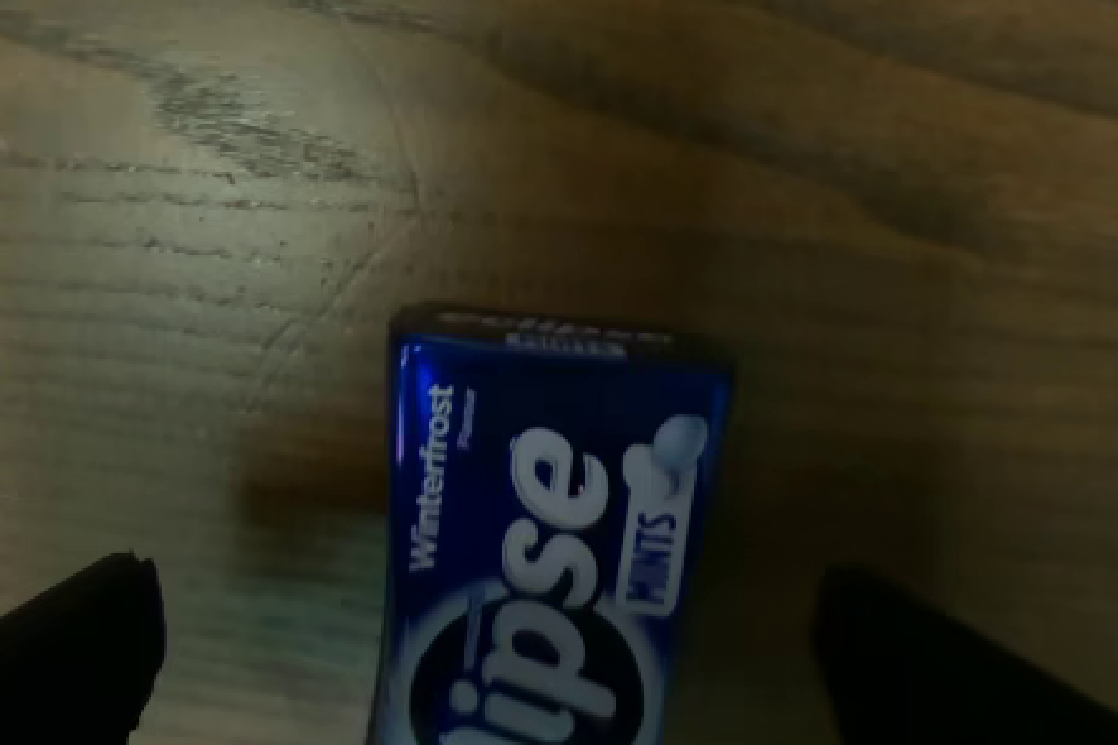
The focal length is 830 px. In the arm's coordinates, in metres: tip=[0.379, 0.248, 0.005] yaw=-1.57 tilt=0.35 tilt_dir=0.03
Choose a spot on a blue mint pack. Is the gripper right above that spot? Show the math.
Blue mint pack: at (556, 415)
Going straight down, the gripper lands at: (500, 564)
Offset right in the image ~ 0.005 m
Offset up in the image ~ 0.021 m
Image right, in the arm's axes = (cos(yaw), sin(yaw)) = (cos(-1.57), sin(-1.57)) = (0.001, -1.000)
Image up, in the arm's axes = (-sin(yaw), cos(yaw)) = (1.000, 0.001)
Move = offset right * image right + offset up * image up = 0.005 * (0.001, -1.000) + 0.021 * (1.000, 0.001) = (0.021, -0.005) m
New position = tip + move = (0.379, 0.248) + (0.021, -0.005) = (0.400, 0.243) m
Length of the move = sqrt(0.021**2 + (-0.005)**2) = 0.022 m
Lined up (within 0.02 m)? 0.022 >= 0.02, so no
